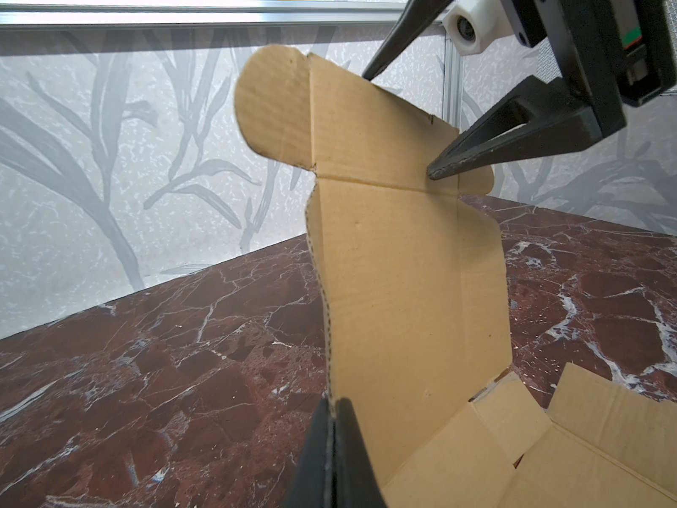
Question: Is the point at (542, 340) in excess of 42 centimeters from the lens?
Answer: no

Question: Check: the point at (585, 441) nearer than 9 centimeters to camera?
Answer: no

Question: Can you tell if the point at (241, 159) is closer to the camera than the point at (309, 72)?
Answer: no

Question: Say the depth of the point at (554, 263). Report lengths in centimetres.
Answer: 42.8 centimeters

